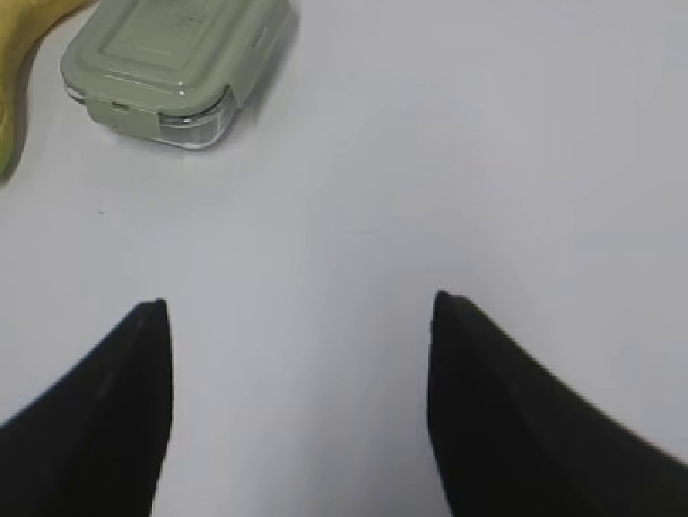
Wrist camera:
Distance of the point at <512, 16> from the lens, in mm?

479 millimetres

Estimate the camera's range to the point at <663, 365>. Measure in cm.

36.0 centimetres

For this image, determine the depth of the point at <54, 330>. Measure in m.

0.369 metres

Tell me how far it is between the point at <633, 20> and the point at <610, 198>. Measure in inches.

5.9 inches

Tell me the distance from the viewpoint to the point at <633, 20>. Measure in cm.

47.6 centimetres

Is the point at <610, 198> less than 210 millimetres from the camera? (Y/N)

N

